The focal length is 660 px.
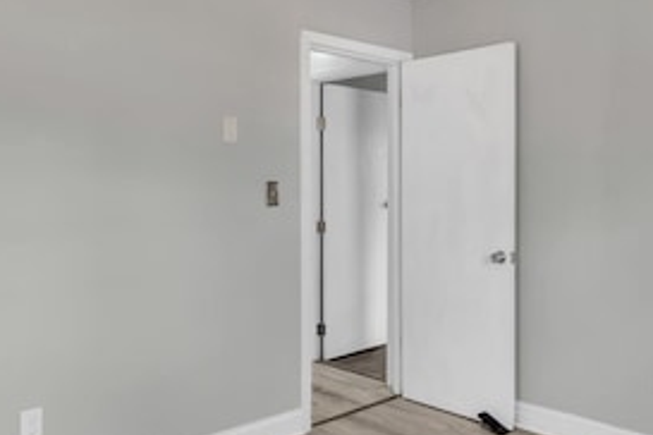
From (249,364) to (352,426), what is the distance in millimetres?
742

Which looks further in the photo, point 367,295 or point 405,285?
point 367,295

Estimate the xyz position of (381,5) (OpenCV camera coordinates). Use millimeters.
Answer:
(326, -1226, 3799)

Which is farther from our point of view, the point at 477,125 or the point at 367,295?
the point at 367,295

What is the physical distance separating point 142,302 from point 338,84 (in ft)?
8.46

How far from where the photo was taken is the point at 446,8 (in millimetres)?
3789

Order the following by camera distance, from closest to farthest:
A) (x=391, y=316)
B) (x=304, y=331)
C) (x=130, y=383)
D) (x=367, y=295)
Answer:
(x=130, y=383)
(x=304, y=331)
(x=391, y=316)
(x=367, y=295)

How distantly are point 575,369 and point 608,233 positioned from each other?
2.33 feet

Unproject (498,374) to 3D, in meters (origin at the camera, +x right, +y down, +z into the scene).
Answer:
(0.93, 0.84, 3.47)

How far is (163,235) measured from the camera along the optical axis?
291cm

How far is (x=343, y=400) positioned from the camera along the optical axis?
398 centimetres

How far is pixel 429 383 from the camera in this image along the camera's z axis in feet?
12.6

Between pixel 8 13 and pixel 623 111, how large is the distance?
2648mm

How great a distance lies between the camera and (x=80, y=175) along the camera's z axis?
2.67 metres

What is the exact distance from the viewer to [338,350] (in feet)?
16.3

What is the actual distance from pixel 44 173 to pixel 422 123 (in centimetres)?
210

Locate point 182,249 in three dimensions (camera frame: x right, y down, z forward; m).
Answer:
(-0.64, 0.15, 2.97)

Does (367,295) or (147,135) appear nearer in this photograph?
(147,135)

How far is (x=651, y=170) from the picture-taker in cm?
294

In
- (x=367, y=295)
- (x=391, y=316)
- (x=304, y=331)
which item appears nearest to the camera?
(x=304, y=331)

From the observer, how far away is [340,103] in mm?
4865

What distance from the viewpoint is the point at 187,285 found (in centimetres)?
299

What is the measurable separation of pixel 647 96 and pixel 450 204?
1.16 m
